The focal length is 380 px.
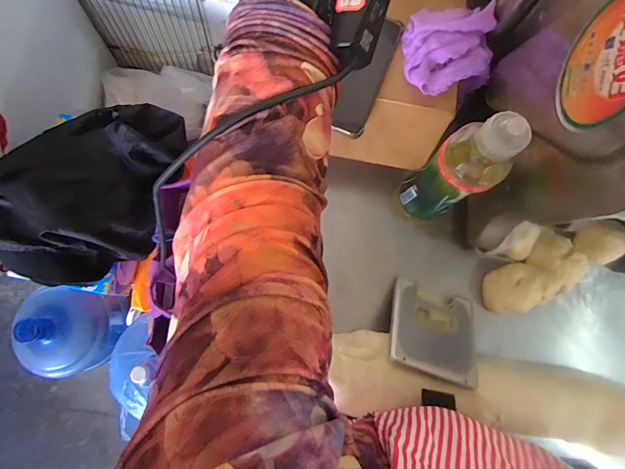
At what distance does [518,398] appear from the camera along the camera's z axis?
0.47m

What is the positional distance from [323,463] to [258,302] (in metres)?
0.07

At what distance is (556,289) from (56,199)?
2.550 ft

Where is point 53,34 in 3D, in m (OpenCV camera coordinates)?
(-0.596, -0.460, 0.825)

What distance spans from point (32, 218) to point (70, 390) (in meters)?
0.97

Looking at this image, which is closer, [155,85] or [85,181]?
[85,181]

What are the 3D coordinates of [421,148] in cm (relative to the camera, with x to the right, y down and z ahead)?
(13.8, -11.1, 49.3)

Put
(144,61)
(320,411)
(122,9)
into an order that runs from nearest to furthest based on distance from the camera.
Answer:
(320,411) → (122,9) → (144,61)

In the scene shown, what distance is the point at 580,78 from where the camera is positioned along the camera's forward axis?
12.99 inches

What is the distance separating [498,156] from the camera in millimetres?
357

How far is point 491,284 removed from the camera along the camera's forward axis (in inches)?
20.70

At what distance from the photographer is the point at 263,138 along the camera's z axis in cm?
22.9

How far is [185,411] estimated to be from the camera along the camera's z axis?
150 millimetres

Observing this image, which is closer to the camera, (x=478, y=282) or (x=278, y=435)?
(x=278, y=435)

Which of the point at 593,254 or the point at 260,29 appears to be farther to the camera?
the point at 593,254

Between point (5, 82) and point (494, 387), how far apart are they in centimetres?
98.7

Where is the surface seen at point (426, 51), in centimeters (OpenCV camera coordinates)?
(13.9, -22.6, 47.5)

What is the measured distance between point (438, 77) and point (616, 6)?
0.19 m

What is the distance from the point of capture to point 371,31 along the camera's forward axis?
255 mm

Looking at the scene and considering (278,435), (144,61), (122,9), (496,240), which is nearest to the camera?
(278,435)

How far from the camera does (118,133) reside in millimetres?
649

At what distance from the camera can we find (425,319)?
48.3cm

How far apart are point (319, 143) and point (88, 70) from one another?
94.4cm
